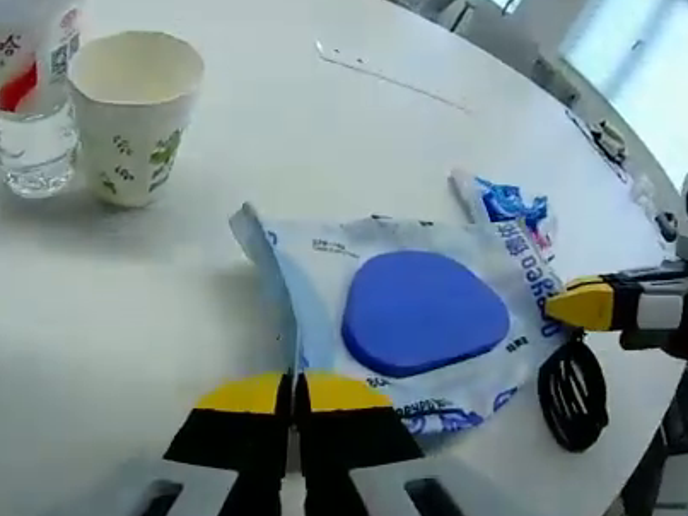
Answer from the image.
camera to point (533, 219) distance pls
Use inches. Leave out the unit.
13.6

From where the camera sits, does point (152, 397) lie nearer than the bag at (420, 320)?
yes

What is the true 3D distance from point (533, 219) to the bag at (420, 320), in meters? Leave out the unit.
0.244

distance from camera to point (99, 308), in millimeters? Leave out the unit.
139

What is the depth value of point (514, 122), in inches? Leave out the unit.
24.5

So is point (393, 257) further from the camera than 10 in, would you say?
no

